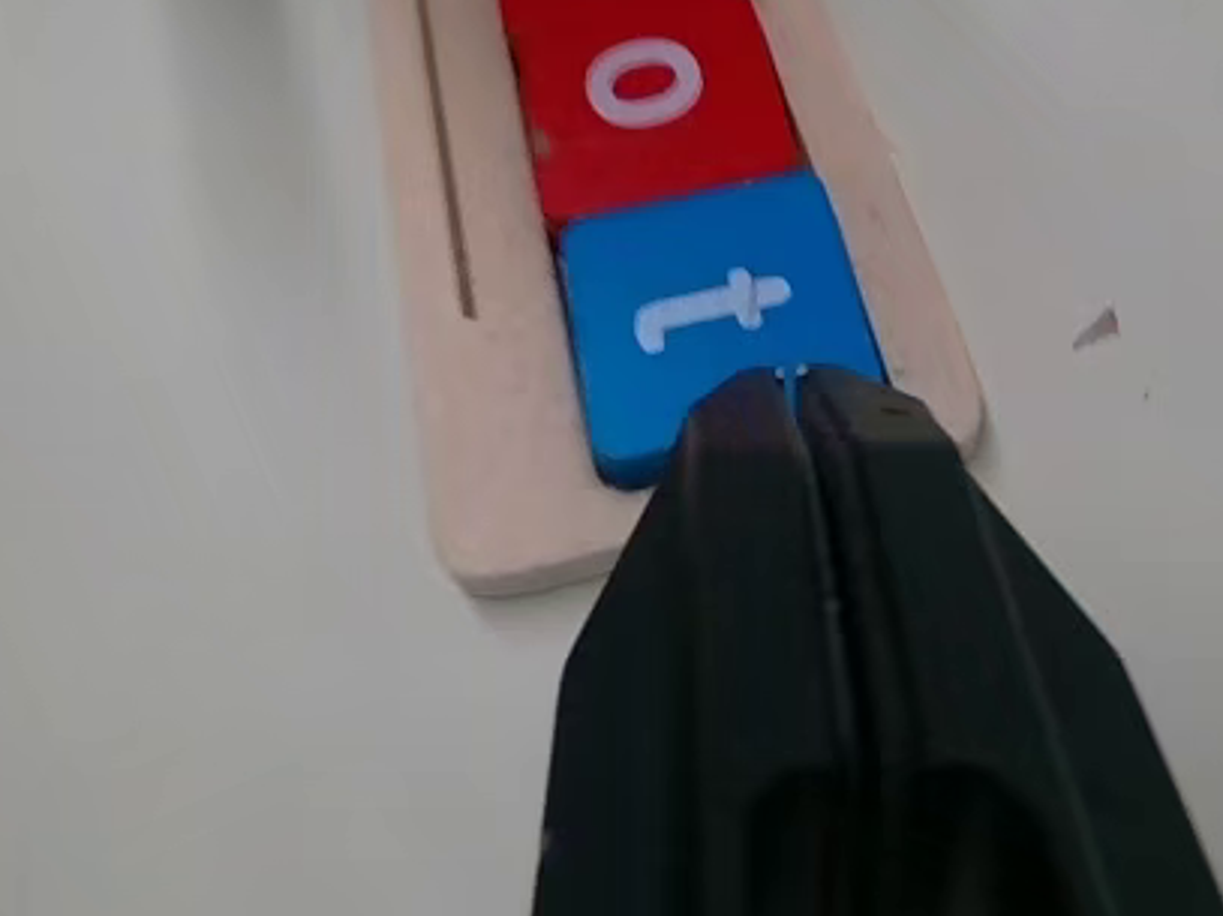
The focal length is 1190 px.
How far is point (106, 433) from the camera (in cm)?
14.7
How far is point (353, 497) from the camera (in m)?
0.139
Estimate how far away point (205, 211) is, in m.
0.163
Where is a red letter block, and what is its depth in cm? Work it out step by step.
Pixel: (650, 103)
Opposite edges: (530, 130), (772, 72)
Span in the image = sqrt((772 - 530)^2 + (130 - 72)^2) = 249 px
True span: about 3.2 cm
Distance from the camera = focal length * true span / span in the image = 1190 * 3.2 / 249 = 15.3 cm
